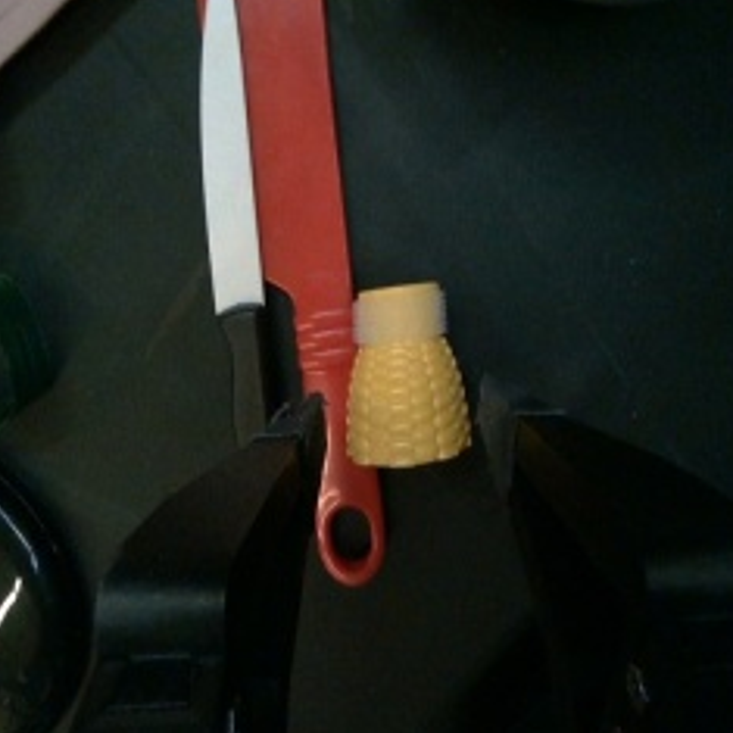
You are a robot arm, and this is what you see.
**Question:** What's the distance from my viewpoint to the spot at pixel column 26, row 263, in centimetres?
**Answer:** 15.7 centimetres

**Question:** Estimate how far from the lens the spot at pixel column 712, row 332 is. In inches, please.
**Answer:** 5.8 inches

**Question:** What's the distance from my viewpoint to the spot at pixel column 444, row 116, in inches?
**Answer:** 5.6 inches

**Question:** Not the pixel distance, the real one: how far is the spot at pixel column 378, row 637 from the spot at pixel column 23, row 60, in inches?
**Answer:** 7.0 inches

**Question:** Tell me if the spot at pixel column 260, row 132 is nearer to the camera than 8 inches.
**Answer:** yes

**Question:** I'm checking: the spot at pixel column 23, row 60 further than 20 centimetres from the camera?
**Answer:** no

